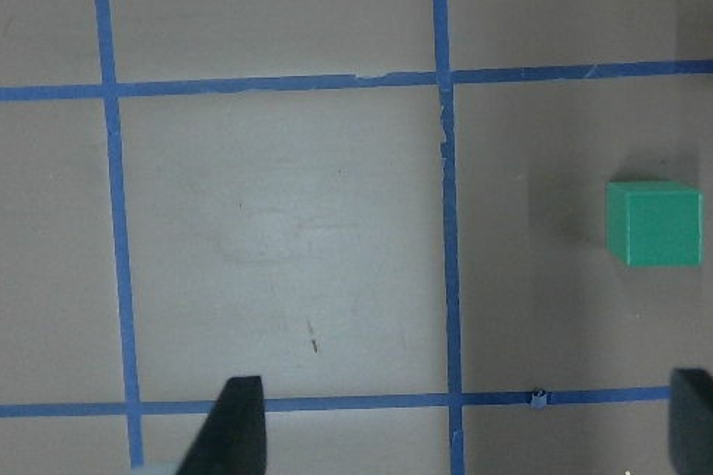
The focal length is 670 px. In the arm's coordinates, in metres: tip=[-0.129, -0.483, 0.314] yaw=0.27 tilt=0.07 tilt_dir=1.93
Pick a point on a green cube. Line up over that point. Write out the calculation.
Green cube: pixel (653, 217)
Going straight down, the gripper lands at: (434, 209)
Offset right in the image ~ 0.140 m
Offset up in the image ~ -0.001 m
Image right, in the arm's axes = (cos(yaw), sin(yaw)) = (cos(0.27), sin(0.27)) = (0.964, 0.267)
Image up, in the arm's axes = (-sin(yaw), cos(yaw)) = (-0.267, 0.964)
Move = offset right * image right + offset up * image up = 0.140 * (0.964, 0.267) + (-0.001) * (-0.267, 0.964) = (0.135, 0.036) m
Target = tip + move = (-0.129, -0.483) + (0.135, 0.036) = (0.006, -0.447) m
Length of the move = sqrt(0.135**2 + 0.036**2) = 0.140 m
Lined up already (within 0.02 m)? 0.140 >= 0.02, so no
